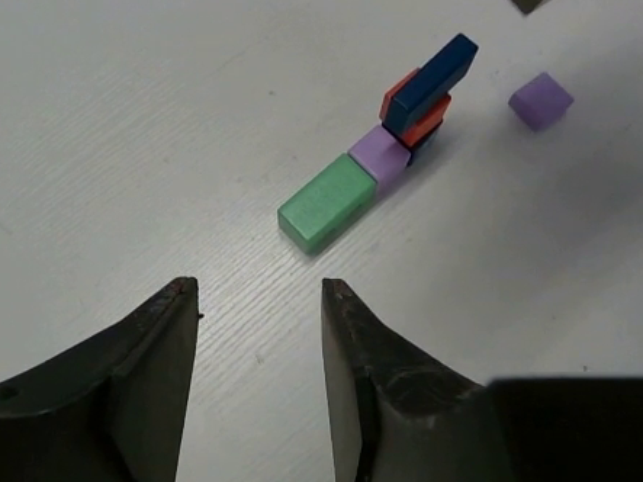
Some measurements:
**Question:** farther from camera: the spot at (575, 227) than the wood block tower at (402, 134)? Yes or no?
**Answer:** yes

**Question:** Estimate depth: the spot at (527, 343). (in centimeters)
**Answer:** about 36.8 centimeters

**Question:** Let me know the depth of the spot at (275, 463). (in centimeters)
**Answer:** about 34.1 centimeters

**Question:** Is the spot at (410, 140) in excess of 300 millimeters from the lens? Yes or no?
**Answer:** yes

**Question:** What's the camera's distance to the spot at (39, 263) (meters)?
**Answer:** about 0.368 meters

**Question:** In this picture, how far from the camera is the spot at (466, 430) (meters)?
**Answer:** about 0.042 meters

